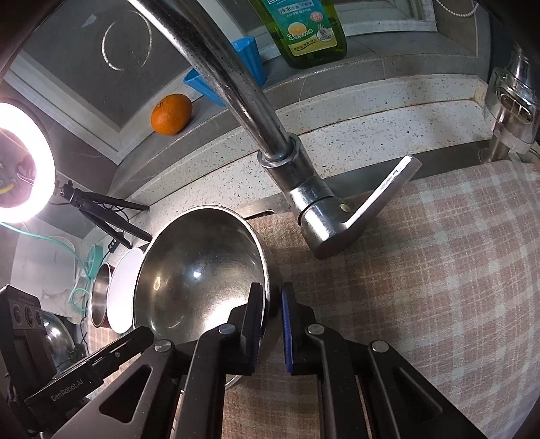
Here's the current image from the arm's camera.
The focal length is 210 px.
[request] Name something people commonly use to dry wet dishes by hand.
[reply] A dish towel
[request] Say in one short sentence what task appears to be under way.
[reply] The gripper seems to be handling a metal bowl on a checkered cloth beside a sink faucet.
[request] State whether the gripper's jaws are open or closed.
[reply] Nearly closed, around the bowl's rim
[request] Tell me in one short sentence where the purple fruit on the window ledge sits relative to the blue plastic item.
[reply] The fruit is orange rather than purple, and it sits to the left of the blue item.
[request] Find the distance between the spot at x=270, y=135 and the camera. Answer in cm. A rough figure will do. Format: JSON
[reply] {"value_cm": 12}
